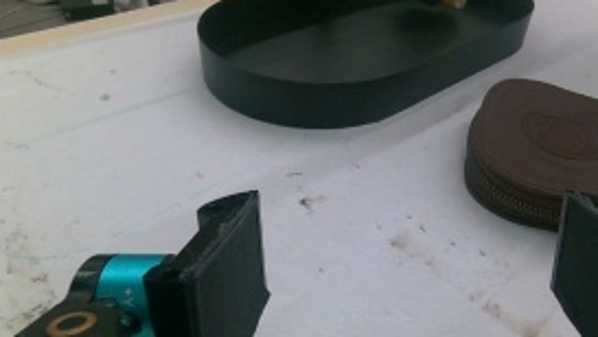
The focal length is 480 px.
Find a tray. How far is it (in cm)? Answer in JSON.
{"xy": [342, 88], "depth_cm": 26.8}
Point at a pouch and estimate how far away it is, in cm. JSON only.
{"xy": [548, 141], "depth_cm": 24.6}
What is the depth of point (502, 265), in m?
0.217
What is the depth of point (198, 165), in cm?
25.1
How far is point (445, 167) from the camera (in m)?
0.268
